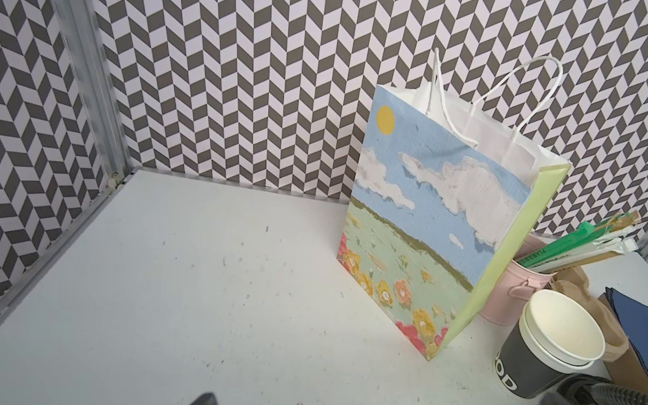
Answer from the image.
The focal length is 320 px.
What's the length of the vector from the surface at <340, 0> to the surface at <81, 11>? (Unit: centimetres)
Somewhere around 36.2 cm.
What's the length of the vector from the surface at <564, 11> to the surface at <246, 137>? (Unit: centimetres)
Somewhere around 56.9 cm.
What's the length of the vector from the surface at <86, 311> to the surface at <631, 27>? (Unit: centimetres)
Somewhere around 88.0 cm.
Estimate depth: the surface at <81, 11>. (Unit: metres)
About 0.524 m from the camera.
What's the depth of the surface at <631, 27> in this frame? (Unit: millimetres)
I'd estimate 484 mm.
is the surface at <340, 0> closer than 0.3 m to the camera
no
